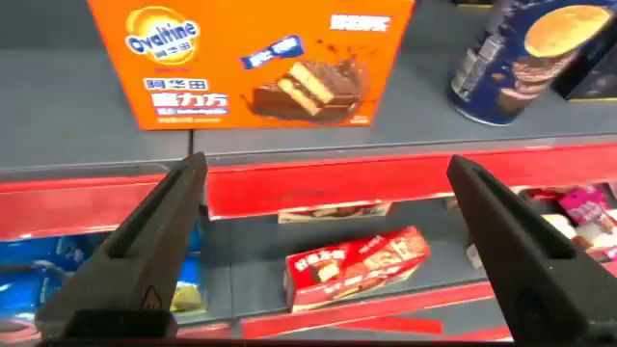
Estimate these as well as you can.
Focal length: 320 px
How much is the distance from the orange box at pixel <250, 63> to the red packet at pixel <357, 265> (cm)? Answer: 39 cm
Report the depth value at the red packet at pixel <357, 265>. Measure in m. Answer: 0.50 m
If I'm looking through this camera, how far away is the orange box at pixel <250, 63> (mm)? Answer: 203 mm
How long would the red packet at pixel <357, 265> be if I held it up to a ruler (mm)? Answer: 236 mm
